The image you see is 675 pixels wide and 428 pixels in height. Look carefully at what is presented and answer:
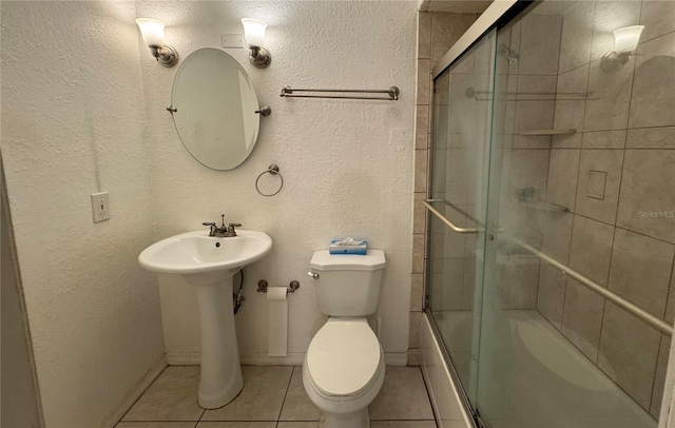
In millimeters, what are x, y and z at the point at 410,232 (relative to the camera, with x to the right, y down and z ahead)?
(403, 101, 1804)

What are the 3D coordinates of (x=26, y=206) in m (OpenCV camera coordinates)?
(-1.06, -0.03, 1.12)

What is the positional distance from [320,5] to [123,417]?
2202 mm

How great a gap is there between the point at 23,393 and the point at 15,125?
92 centimetres

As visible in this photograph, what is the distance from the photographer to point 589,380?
1252 millimetres

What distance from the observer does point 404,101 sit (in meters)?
1.70

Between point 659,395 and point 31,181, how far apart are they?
7.21 feet

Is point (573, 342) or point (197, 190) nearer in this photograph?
point (573, 342)

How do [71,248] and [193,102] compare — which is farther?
[193,102]

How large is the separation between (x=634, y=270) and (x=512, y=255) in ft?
1.23

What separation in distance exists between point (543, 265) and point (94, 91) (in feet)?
6.84

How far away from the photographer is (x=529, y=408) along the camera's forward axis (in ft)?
3.81

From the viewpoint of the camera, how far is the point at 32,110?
114 cm

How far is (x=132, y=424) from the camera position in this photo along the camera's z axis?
1516mm

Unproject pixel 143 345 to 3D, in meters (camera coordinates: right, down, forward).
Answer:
(-1.04, 0.70, 1.76)

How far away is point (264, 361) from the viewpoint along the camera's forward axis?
193cm

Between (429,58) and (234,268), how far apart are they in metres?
1.38

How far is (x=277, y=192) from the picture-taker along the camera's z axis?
177 centimetres

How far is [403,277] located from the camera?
1.84m

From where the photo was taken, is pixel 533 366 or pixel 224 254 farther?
pixel 224 254

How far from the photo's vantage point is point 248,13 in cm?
164
